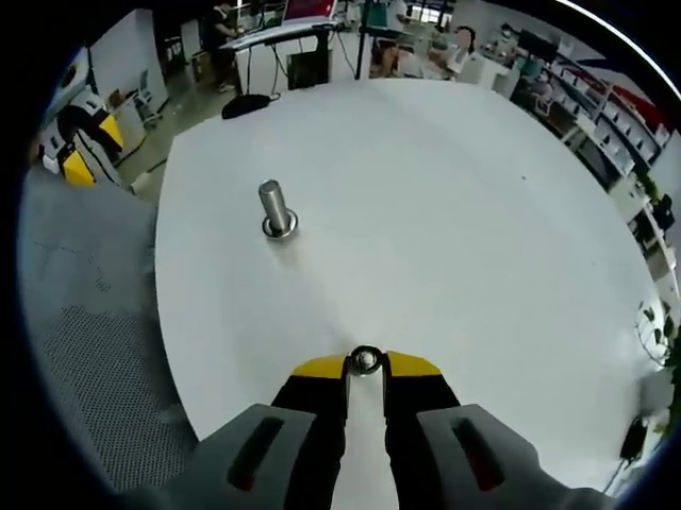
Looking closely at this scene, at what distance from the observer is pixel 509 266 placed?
0.755 ft

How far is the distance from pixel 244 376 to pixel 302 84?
621 millimetres

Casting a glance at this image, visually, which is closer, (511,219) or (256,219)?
(256,219)

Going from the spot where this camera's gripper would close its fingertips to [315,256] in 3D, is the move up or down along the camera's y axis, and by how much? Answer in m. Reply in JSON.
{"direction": "up", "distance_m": 0.054}

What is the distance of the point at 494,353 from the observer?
0.18m

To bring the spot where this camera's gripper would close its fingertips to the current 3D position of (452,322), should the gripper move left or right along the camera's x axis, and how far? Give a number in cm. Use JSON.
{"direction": "right", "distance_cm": 7.9}

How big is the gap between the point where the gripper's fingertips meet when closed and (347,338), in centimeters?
6.2

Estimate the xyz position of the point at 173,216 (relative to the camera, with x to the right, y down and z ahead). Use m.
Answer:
(-0.259, -0.055, 0.235)

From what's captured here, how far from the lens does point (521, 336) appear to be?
0.19 m

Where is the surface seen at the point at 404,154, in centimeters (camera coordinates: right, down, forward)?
(7.1, -15.2, 31.3)

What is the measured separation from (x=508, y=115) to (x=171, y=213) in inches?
36.01

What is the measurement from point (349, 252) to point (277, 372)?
0.13 meters

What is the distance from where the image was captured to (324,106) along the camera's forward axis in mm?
387

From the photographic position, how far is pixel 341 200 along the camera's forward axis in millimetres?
258

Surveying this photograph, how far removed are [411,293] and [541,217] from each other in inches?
11.15

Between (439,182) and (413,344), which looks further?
(439,182)

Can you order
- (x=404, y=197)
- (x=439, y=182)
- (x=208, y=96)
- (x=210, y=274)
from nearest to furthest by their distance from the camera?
(x=210, y=274) < (x=404, y=197) < (x=439, y=182) < (x=208, y=96)

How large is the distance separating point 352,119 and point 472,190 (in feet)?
0.81

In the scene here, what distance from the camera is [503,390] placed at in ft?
0.53

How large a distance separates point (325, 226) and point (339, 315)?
96mm

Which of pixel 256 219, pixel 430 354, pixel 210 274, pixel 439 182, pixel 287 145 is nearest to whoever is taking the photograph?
pixel 430 354

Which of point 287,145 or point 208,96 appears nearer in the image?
point 287,145

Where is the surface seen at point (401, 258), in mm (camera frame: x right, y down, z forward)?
(44, 4, 225)

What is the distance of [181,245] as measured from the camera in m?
0.21

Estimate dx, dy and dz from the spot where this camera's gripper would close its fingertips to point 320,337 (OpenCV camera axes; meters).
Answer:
(-0.043, 0.015, 0.055)

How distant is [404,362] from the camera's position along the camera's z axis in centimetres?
9.2

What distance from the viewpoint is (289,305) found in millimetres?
194
